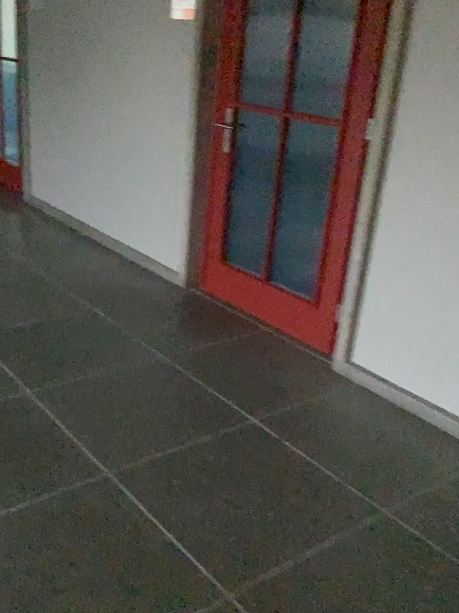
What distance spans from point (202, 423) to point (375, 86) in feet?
5.14

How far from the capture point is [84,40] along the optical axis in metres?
4.69

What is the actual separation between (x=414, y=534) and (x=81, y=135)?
3.67 metres

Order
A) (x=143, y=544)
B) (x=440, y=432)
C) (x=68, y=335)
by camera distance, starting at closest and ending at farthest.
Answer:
(x=143, y=544)
(x=440, y=432)
(x=68, y=335)

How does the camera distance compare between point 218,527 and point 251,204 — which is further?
point 251,204

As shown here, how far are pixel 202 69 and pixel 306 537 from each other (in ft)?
8.73

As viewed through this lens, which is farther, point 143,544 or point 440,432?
point 440,432

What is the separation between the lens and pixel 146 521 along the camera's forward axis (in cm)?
221

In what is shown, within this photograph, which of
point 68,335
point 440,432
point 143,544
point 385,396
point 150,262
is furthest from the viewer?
point 150,262

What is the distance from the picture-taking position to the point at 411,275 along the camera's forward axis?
294 cm

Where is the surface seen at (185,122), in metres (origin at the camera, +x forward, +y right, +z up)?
(4.00, -0.25, 1.06)

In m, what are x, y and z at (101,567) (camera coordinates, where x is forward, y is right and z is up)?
(2.00, -0.37, -0.76)

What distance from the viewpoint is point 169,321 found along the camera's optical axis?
12.1 feet

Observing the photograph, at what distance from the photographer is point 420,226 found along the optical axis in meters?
2.87

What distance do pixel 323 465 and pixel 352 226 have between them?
42.8 inches

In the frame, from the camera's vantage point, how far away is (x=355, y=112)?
2942mm

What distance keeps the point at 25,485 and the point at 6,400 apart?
1.91 feet

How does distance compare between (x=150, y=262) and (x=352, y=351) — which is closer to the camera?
(x=352, y=351)

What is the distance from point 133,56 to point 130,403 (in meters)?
2.41

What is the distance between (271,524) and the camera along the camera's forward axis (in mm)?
2249

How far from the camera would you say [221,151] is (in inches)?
153

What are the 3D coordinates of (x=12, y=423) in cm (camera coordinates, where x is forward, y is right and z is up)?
(265, -84, -45)

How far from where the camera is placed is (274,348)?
3.49m
